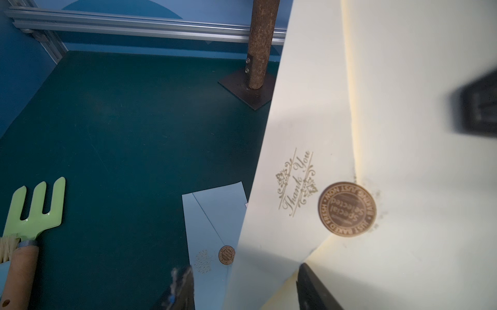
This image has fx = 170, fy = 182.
To line up with the round bronze wax seal near (226, 252), the gripper must shift left.
The forward distance from the fingertips along the tool axis to the round bronze wax seal near (226, 252) is 12.2 cm.
